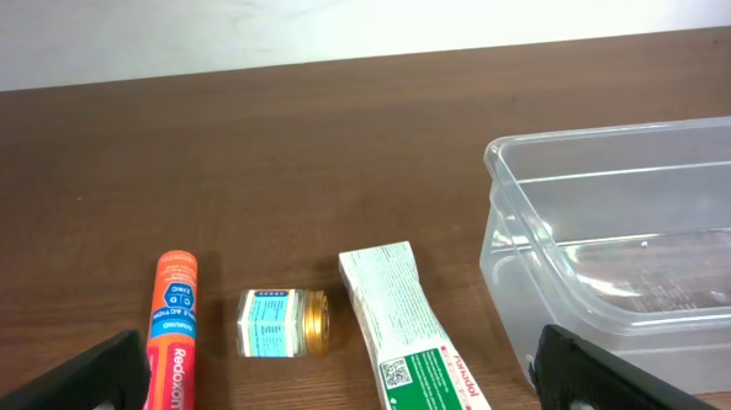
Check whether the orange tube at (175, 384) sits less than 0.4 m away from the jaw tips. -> yes
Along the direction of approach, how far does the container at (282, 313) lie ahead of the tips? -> 0.109 m from the fingertips.
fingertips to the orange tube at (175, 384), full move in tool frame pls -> The gripper should go 0.091 m to the left, 0.107 m down and 0.079 m forward.
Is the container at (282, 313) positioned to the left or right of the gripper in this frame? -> The container at (282, 313)? left.
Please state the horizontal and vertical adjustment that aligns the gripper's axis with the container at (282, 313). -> In the gripper frame, pointing the fingers straight at the container at (282, 313) calls for a shift of 0.036 m to the left and 0.084 m down.
